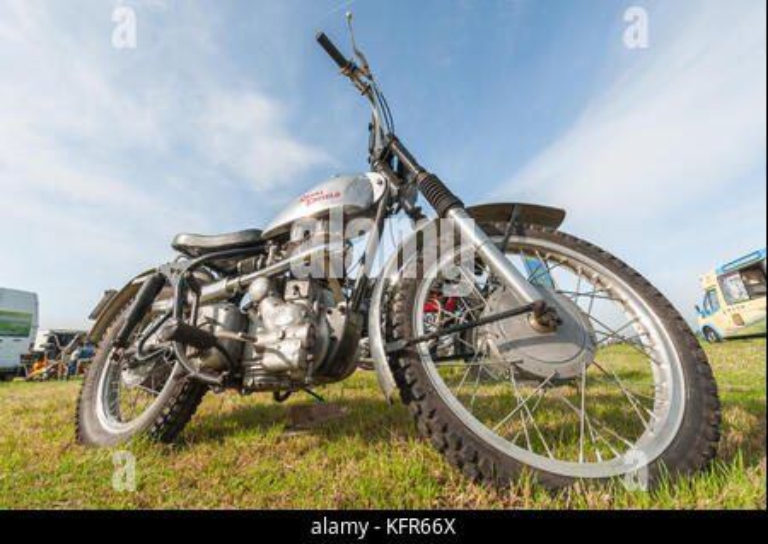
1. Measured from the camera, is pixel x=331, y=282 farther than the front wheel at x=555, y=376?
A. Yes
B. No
A. Yes
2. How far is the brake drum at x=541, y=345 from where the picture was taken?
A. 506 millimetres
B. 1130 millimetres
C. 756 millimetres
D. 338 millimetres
C. 756 millimetres
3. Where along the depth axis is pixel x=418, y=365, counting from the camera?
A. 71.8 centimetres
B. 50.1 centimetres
A. 71.8 centimetres
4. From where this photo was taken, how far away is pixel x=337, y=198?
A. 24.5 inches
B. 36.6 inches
B. 36.6 inches
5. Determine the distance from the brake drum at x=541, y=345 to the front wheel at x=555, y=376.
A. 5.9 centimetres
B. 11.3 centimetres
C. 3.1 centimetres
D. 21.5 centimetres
A. 5.9 centimetres
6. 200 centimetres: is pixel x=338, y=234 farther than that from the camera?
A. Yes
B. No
B. No
